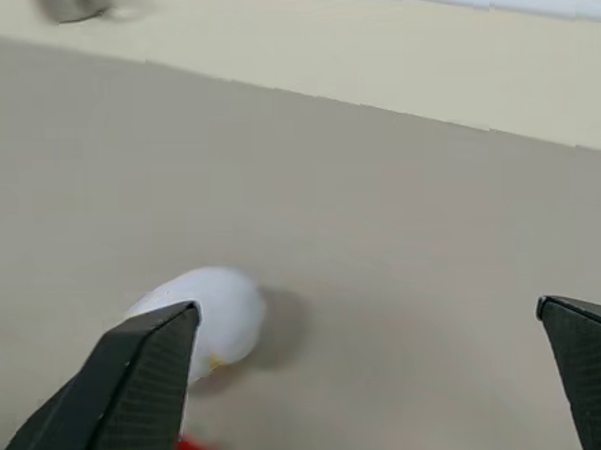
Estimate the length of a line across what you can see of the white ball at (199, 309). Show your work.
Physical size ≈ 4.9 cm
Edges: (172, 280), (244, 356)
Size in pixels = sqrt((244 - 172)^2 + (356 - 280)^2) = 105 px
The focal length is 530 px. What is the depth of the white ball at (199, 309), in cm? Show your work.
Depth = focal length * physical size / size in pixels = 530 * 4.9 / 105 = 24.7 cm
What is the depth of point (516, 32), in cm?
43.1
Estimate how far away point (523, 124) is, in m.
0.353
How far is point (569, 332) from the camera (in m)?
0.095
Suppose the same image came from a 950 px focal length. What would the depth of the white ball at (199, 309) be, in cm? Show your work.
Depth = focal length * physical size / size in pixels = 950 * 4.9 / 105 = 44.3 cm
